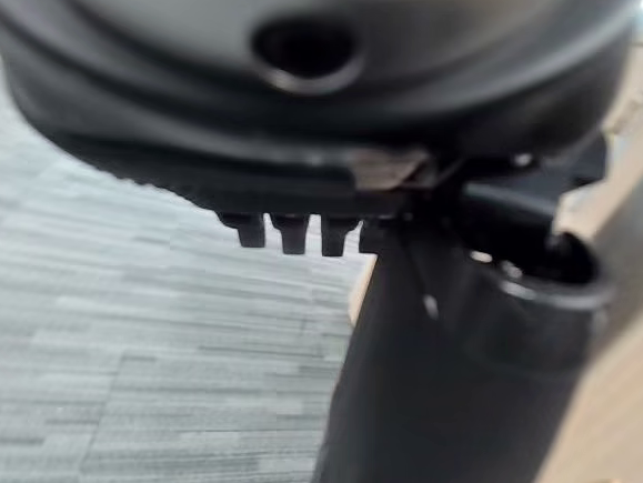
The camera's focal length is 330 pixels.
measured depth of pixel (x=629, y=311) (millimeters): 354
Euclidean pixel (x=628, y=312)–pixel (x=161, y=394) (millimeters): 785
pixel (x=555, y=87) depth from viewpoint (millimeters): 44
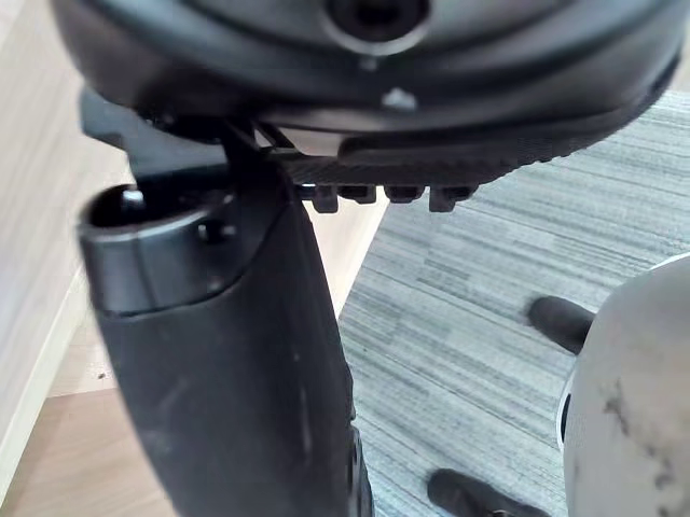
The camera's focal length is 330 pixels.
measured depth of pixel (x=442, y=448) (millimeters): 567
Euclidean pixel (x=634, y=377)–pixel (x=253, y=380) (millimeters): 122
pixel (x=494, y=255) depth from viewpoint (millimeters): 598
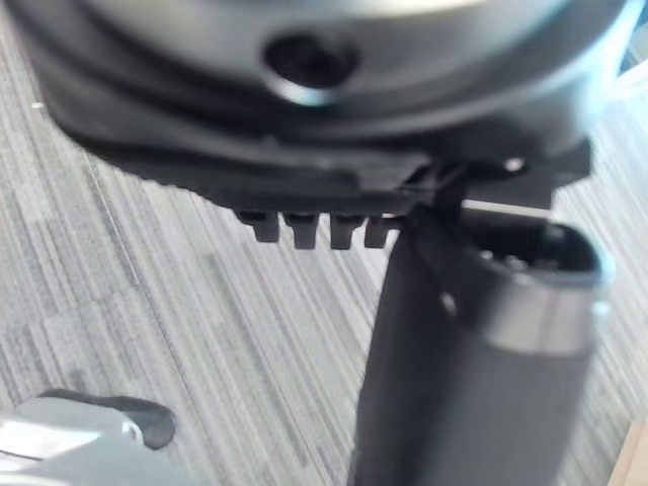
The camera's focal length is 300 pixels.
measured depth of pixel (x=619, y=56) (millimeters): 45
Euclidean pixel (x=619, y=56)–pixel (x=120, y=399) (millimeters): 609
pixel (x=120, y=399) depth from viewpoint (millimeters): 463
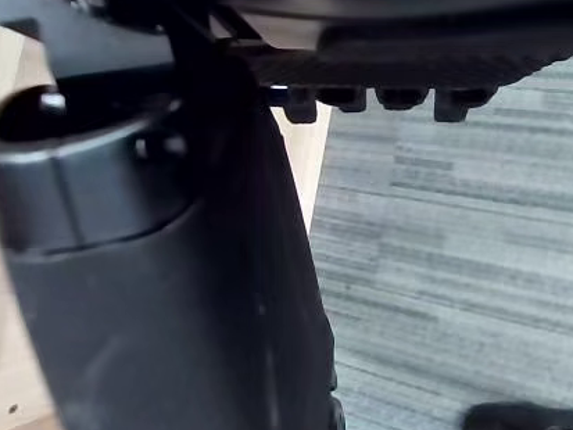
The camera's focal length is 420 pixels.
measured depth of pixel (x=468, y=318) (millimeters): 580
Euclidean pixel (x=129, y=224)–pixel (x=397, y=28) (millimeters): 42
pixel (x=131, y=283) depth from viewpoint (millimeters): 57
